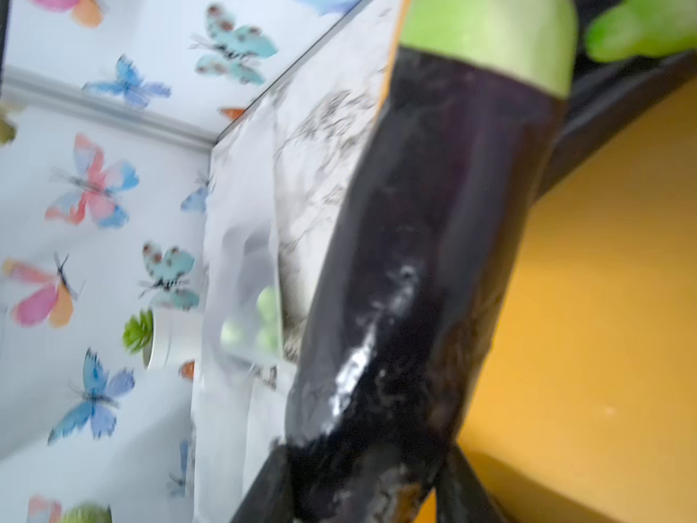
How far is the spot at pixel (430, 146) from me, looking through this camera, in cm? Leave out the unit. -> 6.6
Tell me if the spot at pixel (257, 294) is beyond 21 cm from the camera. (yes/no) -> Yes.
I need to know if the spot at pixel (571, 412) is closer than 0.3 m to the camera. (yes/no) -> Yes.
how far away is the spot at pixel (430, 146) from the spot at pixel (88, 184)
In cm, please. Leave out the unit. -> 73.0
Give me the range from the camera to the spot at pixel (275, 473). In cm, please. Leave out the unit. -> 8.1
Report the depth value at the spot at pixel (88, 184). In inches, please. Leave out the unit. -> 24.5
